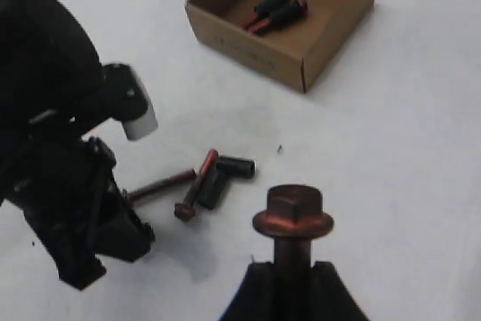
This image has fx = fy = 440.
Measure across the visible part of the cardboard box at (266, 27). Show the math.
Real size ≈ 17.9 cm
Opposite edges: (192, 27), (354, 27)
Size in the image = 354 - 192 = 162 px
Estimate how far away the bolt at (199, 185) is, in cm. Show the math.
Real size ≈ 6.9 cm
Opposite edges: (180, 218), (218, 156)
Size in the image = √((218 - 180)² + (218 - 156)²) = 73 px
Distance from the camera = focal length × real size / size in the image = 440 × 6.9 / 73 = 41.6 cm
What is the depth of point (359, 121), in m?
0.44
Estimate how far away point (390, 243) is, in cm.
38.0
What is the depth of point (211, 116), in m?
0.46
